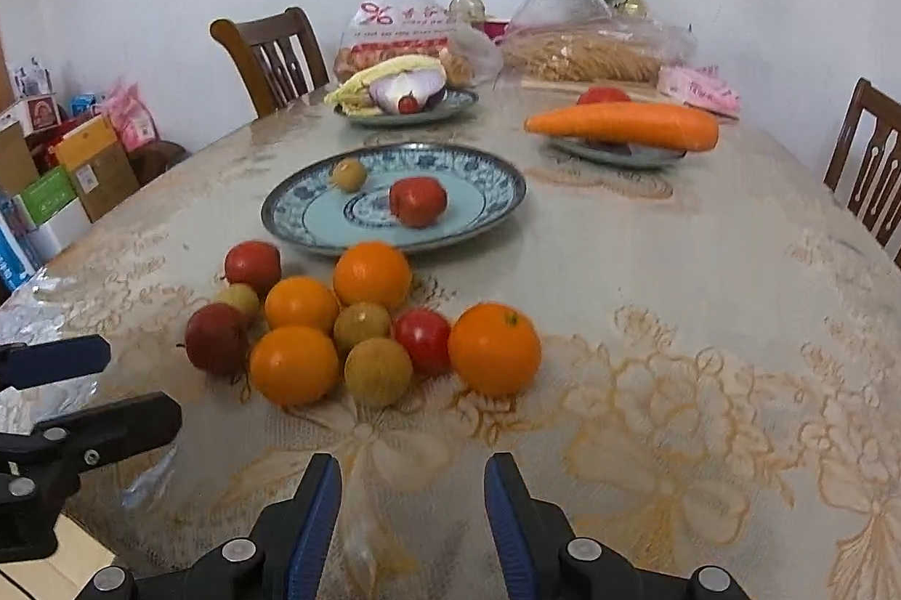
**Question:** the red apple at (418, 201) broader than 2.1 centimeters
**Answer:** Yes

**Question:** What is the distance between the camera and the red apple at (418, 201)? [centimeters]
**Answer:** About 25 centimeters

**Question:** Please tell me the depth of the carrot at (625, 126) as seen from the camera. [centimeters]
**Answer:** About 32 centimeters

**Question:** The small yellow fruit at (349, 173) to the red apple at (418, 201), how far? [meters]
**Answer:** About 0.08 meters

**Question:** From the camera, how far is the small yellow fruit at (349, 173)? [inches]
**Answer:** About 12 inches

